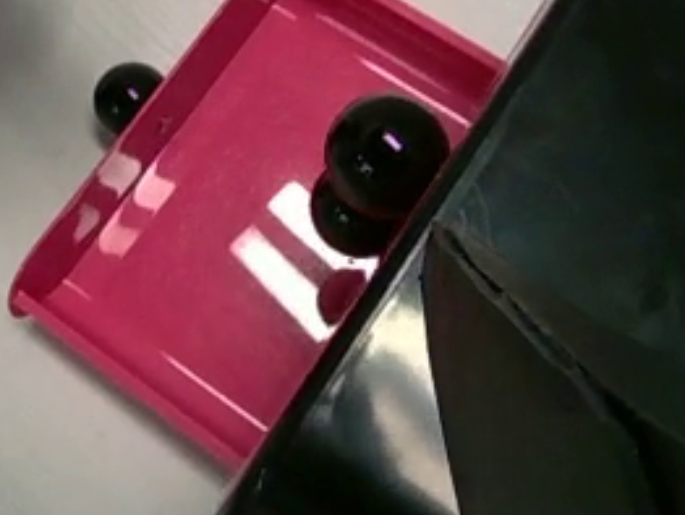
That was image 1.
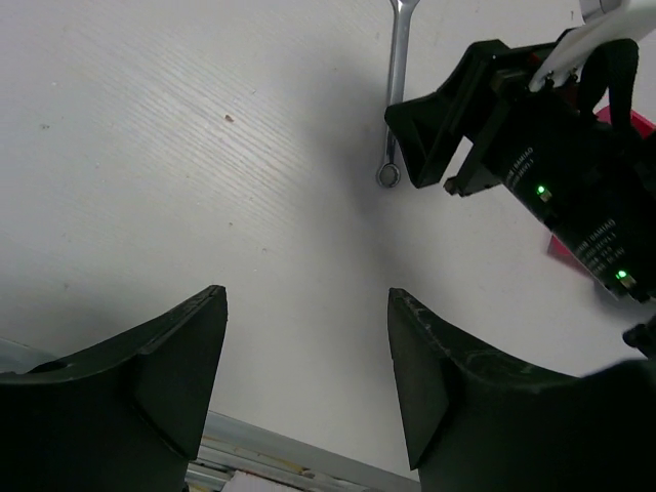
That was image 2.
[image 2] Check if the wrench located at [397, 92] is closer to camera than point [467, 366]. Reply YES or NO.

NO

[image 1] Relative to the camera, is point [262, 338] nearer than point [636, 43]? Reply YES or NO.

NO

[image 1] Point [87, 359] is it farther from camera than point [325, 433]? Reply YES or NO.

YES

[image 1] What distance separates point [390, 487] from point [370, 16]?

Measured in 3D, the distance from point [390, 487] to point [370, 16] is 0.224m.

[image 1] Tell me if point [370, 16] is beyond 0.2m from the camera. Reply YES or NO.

YES

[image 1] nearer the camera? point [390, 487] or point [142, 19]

Looking at point [390, 487] and point [142, 19], the camera sits closer to point [390, 487].

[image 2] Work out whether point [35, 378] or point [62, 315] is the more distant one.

Looking at point [35, 378] and point [62, 315], the one further back is point [62, 315].

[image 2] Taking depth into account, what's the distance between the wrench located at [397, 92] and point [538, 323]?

The 3D distance between the wrench located at [397, 92] and point [538, 323] comes to 0.309m.

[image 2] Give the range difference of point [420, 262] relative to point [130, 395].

The difference in camera distance, point [420, 262] minus point [130, 395], is 0.311m.

